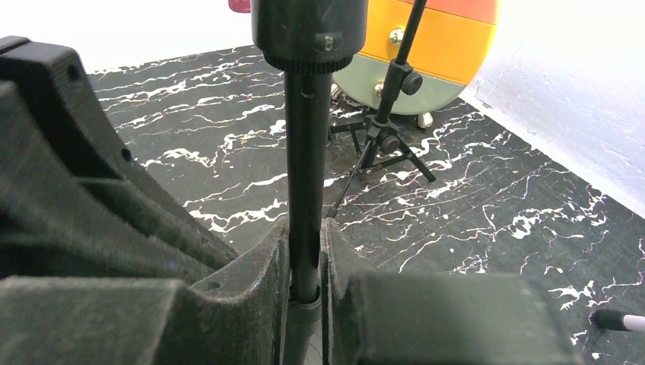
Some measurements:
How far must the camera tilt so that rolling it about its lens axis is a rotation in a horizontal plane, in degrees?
about 44°
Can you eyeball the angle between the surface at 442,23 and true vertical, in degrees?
about 3°
